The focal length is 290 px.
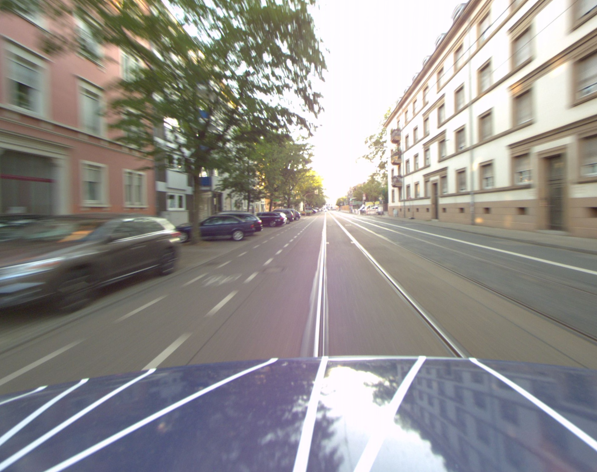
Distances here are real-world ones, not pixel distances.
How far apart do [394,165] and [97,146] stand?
37081mm

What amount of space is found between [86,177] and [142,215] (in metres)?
4.08

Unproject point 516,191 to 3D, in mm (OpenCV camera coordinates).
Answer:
(11976, -2382, 14404)

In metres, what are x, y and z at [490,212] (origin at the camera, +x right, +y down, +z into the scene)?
(12.58, -1.49, 17.46)

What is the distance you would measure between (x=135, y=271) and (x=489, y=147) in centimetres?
1962

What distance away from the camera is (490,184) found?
1768cm

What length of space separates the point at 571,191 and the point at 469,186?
344 inches

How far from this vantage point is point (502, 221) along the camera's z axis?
15878 mm

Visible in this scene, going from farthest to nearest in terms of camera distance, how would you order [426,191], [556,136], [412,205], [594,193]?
[412,205]
[426,191]
[556,136]
[594,193]

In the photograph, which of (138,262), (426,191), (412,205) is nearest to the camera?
(138,262)

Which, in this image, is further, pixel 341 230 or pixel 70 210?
pixel 341 230

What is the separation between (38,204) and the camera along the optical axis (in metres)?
12.0

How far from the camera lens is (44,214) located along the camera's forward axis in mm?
12774

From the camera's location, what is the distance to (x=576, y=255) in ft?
29.2

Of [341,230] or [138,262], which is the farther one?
[341,230]

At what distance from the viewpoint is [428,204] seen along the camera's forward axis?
2811cm

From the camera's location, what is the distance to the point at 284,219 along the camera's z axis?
2739cm

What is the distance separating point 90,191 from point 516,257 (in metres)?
18.0

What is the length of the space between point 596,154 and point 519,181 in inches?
185

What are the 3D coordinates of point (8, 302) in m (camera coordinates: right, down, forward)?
(-3.94, 0.89, 4.47)

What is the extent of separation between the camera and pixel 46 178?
12.6 m

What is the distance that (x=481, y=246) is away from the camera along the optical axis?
1097cm

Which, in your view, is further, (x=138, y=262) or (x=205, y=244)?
(x=205, y=244)
